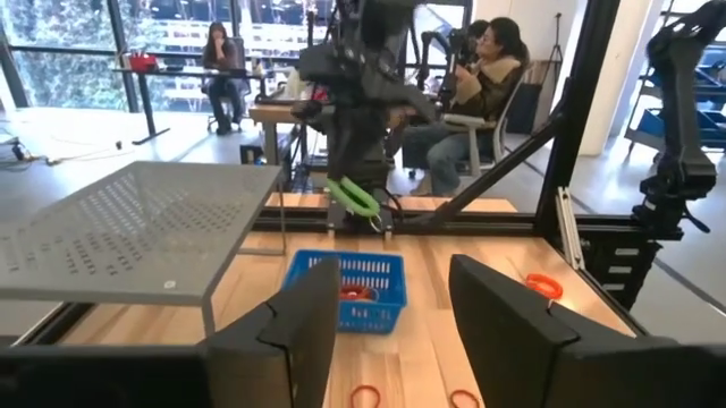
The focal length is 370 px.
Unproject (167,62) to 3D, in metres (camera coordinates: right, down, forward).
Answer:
(-2.074, -1.516, 3.816)

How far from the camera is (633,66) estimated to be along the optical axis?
359.7cm

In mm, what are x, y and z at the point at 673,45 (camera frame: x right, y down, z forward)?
(546, -287, 644)

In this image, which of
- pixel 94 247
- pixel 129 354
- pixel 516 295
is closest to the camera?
pixel 129 354

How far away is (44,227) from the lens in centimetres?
36.0

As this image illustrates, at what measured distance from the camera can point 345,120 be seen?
398 mm

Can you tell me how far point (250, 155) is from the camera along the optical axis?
2427 millimetres

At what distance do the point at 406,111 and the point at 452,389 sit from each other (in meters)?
0.301

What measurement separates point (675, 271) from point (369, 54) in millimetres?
2679

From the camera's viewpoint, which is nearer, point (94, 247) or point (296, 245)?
point (94, 247)

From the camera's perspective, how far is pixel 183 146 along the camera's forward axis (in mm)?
3571

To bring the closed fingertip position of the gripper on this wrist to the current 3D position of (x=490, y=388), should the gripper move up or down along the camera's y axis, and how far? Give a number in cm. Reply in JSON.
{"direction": "down", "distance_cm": 2.1}

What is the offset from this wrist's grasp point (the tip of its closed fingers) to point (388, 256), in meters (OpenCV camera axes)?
(0.023, 0.051, 0.418)

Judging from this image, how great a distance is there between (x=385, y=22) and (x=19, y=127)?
16.929 ft

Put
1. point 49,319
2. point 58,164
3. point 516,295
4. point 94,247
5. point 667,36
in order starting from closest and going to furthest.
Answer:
point 516,295, point 94,247, point 49,319, point 667,36, point 58,164

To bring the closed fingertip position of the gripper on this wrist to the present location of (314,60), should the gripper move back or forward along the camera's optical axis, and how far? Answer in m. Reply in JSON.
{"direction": "forward", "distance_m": 0.262}

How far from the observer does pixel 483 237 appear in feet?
2.342

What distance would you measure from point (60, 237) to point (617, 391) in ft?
1.440

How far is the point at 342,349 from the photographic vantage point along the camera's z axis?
43.7cm

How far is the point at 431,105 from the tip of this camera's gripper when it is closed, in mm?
299

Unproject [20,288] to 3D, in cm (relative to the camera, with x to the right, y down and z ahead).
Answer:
(-26.5, 6.2, 28.0)

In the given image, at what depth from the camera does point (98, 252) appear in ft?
1.071

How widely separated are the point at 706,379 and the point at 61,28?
17.658ft

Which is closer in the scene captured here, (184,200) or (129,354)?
(129,354)

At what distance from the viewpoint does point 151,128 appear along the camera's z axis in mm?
3894

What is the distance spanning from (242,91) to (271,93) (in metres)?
1.788

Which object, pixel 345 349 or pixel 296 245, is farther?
pixel 296 245
